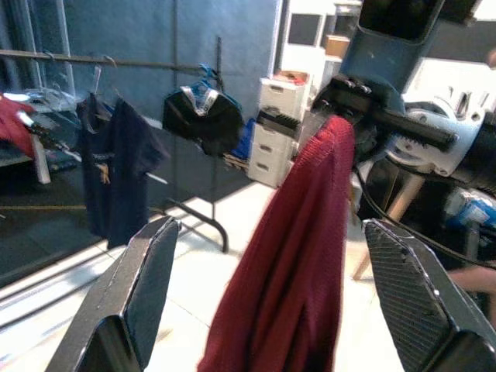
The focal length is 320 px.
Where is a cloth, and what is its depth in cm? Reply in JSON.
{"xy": [119, 149], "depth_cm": 91.1}
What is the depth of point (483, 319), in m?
0.07
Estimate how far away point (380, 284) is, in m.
0.10
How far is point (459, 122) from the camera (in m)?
0.25
